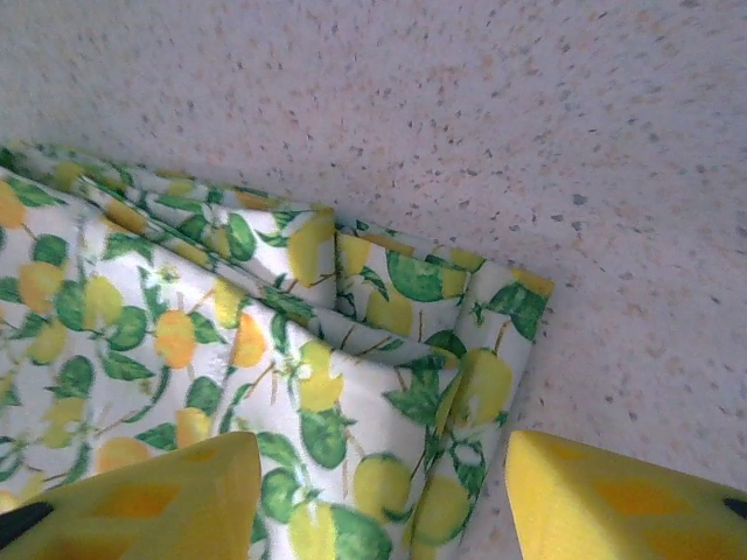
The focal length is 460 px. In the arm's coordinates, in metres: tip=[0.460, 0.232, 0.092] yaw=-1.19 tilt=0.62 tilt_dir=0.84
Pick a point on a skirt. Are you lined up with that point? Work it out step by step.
Skirt: pixel (350, 385)
Going straight down, the gripper lands at: (420, 419)
Gap right in the picture: about -0.019 m
Gap up in the picture: about 0.010 m
Picture right, in the arm's axes = (cos(yaw), sin(yaw)) = (cos(-1.19), sin(-1.19)) = (0.372, -0.928)
Picture up, in the arm's axes = (-sin(yaw), cos(yaw)) = (0.928, 0.372)
Move = gap right * picture right + gap up * picture up = -0.019 * (0.372, -0.928) + 0.010 * (0.928, 0.372) = (0.002, 0.021) m
New position = tip + move = (0.460, 0.232) + (0.002, 0.021) = (0.462, 0.253) m
Distance to move = sqrt(0.002^2 + 0.021^2) = 0.021 m
Lined up (within 0.02 m)? 0.021 >= 0.02, so no
